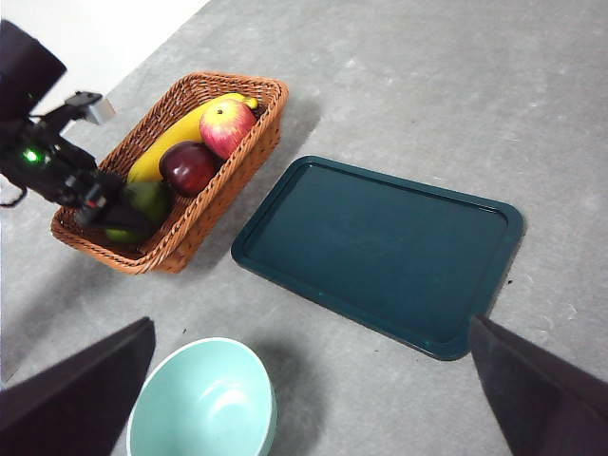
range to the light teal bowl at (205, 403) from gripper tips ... 30.2 centimetres.
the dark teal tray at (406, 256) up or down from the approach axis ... Down.
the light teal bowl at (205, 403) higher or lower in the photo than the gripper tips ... Lower.
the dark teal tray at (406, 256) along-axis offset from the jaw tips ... 26.7 centimetres.
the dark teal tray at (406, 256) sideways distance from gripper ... Right: 9.0 centimetres.
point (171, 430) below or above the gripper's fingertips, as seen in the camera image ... Below.
